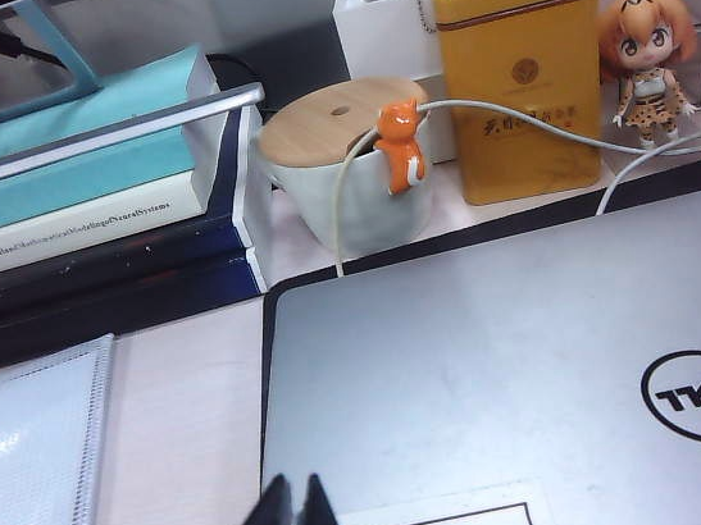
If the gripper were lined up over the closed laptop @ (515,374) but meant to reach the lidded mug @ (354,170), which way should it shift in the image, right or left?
left

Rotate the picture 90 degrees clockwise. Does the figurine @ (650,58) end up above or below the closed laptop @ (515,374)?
below

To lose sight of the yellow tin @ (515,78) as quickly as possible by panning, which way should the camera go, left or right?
left

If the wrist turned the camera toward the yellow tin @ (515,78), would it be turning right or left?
right

